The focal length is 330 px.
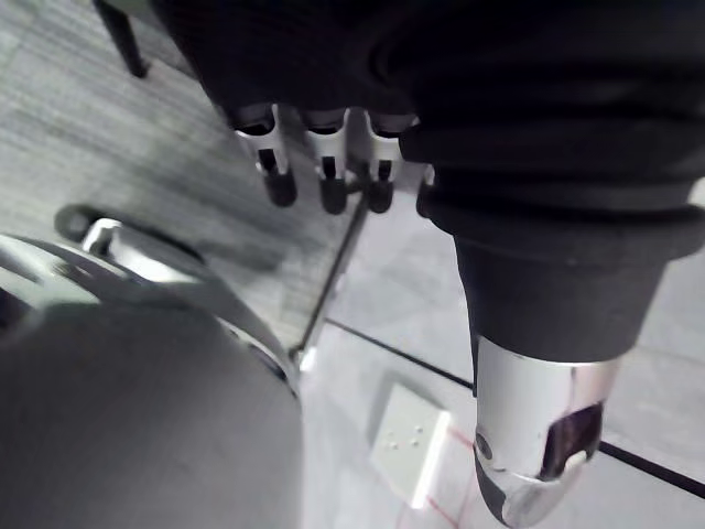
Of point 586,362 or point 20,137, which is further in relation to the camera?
point 20,137

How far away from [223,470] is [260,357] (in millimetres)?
67

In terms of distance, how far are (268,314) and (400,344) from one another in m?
0.315

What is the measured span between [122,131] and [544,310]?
0.645m

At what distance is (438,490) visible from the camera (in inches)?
10.96

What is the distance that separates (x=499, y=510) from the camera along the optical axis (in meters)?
0.098

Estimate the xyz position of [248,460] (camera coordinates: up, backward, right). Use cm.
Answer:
(-6.8, -12.3, -4.2)

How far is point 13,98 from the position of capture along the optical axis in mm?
453

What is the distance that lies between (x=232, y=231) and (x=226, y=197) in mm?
59

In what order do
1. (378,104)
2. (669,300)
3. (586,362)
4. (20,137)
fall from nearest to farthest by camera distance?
(586,362), (378,104), (669,300), (20,137)

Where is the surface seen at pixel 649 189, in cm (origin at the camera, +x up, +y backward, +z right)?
(1.2, -4.6, 4.0)

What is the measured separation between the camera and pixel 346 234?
0.685 metres

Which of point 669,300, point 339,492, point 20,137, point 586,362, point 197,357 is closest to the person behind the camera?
point 586,362

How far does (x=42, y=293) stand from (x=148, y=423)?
0.198ft

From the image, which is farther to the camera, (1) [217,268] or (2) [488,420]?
(1) [217,268]

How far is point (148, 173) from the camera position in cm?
52.8

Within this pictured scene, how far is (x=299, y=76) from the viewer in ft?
0.279

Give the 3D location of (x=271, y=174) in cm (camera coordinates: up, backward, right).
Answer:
(5.4, -17.9, -4.9)

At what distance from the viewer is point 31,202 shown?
46.7cm

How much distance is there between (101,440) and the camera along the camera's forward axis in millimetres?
86

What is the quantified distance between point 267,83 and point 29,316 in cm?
9.9

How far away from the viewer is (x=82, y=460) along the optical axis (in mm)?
81

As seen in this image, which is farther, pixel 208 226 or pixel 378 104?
pixel 208 226
